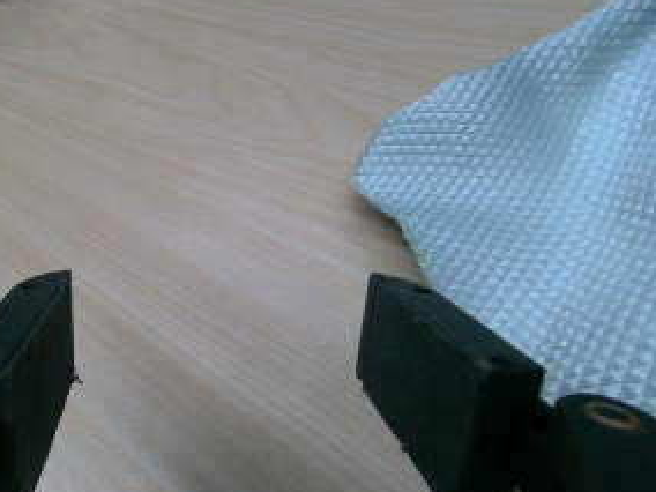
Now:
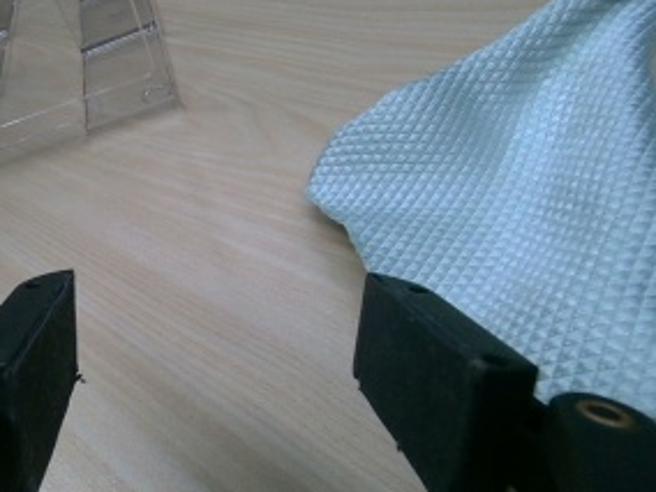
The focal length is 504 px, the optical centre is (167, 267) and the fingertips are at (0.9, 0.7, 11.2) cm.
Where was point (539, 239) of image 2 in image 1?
[613, 243]
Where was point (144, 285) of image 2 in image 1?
[174, 273]
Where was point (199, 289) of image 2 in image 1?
[234, 281]
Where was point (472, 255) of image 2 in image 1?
[534, 257]
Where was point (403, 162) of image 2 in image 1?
[459, 155]
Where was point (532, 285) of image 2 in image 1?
[610, 293]
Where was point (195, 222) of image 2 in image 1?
[228, 210]
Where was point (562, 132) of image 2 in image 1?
[636, 128]
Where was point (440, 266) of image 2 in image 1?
[499, 268]
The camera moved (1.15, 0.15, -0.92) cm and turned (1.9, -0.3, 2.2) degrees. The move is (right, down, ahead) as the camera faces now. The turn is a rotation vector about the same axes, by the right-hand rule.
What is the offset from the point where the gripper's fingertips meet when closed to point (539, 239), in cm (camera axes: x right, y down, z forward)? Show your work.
Match in image 1: (613, 243)
Lens distortion: small
Corrected for the turn = (613, 243) rotated by (-1.9, 0.3, -2.2) degrees = (616, 242)
Disparity in x = 616 − 539 = 77 px
Pixels from centre = 616 − 167 = 449 px
Depth = (focal length × move right − pixels from centre × move ahead) / disparity = (504 × 1.15 − 449 × (-0.92)) / 77 = (579.6 − (-413.08)) / 77 = 992.68 / 77 = 12.9 cm
Right of the camera = (x − centre x) × depth / focal length = (539 − 167) × 12.9 / 504 = 9.5 cm
Down from the camera = (y − centre y) × depth / focal length = (239 − 267) × 12.9 / 504 = -0.7 cm
Offset = (right, down, depth) − fingertips = (9.5, -0.7, 12.9) − (0.9, 0.7, 11.2) = (8.6, -1.4, 1.7) cm
Between the fingers? no
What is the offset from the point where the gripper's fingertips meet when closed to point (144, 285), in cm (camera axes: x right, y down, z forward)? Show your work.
Match in image 1: (174, 273)
Lens distortion: small
Corrected for the turn = (174, 273) rotated by (-1.9, 0.3, -2.2) degrees = (177, 289)
Disparity in x = 177 − 144 = 33 px
Pixels from centre = 177 − 167 = 10 px
Depth = (focal length × move right − pixels from centre × move ahead) / disparity = (504 × 1.15 − 10 × (-0.92)) / 33 = (579.6 − (-9.2)) / 33 = 588.8 / 33 = 17.8 cm
Right of the camera = (x − centre x) × depth / focal length = (144 − 167) × 17.8 / 504 = -0.8 cm
Down from the camera = (y − centre y) × depth / focal length = (285 − 267) × 17.8 / 504 = 0.6 cm
Offset = (right, down, depth) − fingertips = (-0.8, 0.6, 17.8) − (0.9, 0.7, 11.2) = (-1.7, -0.1, 6.6) cm
Between the fingers? no
